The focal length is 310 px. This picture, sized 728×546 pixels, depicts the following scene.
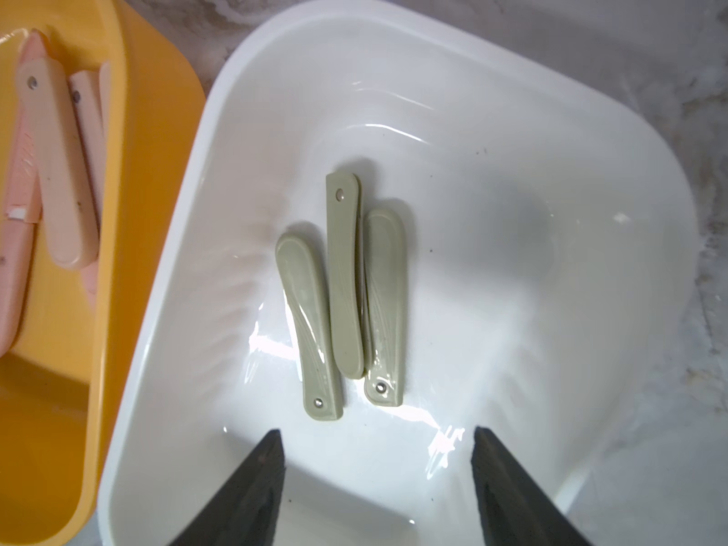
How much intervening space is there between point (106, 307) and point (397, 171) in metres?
0.13

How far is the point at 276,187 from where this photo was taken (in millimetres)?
155

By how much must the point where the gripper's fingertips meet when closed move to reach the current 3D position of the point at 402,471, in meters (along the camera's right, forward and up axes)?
(0.018, 0.085, -0.059)

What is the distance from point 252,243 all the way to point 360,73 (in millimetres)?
89

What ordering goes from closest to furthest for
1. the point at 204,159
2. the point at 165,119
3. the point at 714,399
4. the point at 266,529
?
the point at 266,529 < the point at 204,159 < the point at 165,119 < the point at 714,399

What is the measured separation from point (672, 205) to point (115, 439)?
0.21 meters

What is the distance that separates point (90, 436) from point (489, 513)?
15.0cm

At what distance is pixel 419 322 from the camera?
6.57 inches

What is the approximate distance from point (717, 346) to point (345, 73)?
0.713 feet

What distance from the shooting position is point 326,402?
17.2 cm

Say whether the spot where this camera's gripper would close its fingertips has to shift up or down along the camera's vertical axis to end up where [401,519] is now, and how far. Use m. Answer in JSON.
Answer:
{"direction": "down", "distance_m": 0.086}

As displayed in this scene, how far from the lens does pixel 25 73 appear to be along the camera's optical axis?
16.1 cm

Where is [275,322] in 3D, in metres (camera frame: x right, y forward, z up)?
(-0.050, 0.179, -0.027)

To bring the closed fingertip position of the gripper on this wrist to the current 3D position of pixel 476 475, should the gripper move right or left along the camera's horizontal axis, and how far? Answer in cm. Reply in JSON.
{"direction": "right", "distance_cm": 2.8}

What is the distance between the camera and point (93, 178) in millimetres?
170

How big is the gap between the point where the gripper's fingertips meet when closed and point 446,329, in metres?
0.08

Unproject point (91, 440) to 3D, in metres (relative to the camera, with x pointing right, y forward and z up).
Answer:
(-0.108, 0.129, -0.062)

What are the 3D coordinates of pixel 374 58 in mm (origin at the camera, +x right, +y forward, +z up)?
(4, 110, 72)

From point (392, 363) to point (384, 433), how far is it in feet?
0.15

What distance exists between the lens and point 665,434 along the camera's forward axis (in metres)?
0.15

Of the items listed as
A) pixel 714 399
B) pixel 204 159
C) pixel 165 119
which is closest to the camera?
pixel 204 159

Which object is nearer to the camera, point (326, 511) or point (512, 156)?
point (512, 156)

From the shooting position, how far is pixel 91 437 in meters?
0.13

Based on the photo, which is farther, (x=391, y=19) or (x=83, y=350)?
(x=83, y=350)

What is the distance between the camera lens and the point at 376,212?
15.3cm

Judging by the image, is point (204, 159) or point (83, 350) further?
point (83, 350)

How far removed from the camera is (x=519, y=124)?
0.11 m
